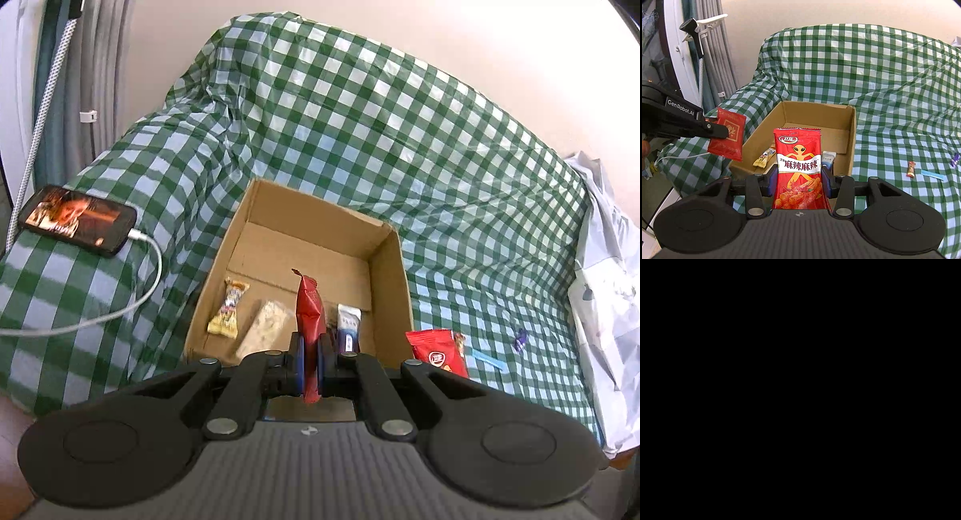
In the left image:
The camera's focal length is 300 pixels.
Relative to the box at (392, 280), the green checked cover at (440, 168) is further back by 6.1 inches.
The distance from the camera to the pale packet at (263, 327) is 15.6 inches.
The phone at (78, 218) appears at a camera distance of 10.3 inches.
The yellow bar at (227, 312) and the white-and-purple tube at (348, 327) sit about 7.2 inches from each other.
